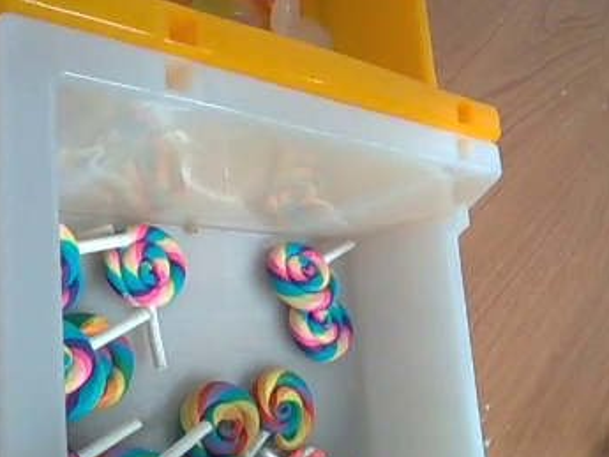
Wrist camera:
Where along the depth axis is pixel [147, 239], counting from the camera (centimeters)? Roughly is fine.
Roughly 20 centimeters.
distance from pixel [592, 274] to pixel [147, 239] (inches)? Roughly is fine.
They're about 11 inches apart.
